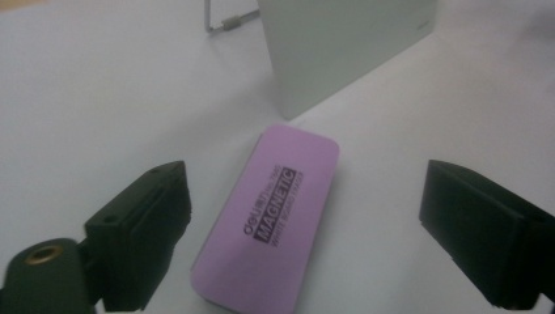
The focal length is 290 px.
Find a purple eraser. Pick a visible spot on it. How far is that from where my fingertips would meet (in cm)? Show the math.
Where the fingertips would meet: at (301, 176), depth: about 11.4 cm
Purple eraser: at (249, 266), depth: about 13.8 cm
Forward = object depth - fingertip depth = 13.8 - 11.4 = 2.4 cm
Right of the fingertips: about -2.3 cm
Down from the fingertips: about 4.6 cm
Distance = sqrt(forward^2 + right^2 + down^2) = sqrt(2.4^2 + (-2.3)^2 + 4.6^2) = 5.7 cm
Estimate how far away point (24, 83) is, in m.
0.242
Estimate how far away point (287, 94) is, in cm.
21.4
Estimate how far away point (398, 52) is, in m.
0.283
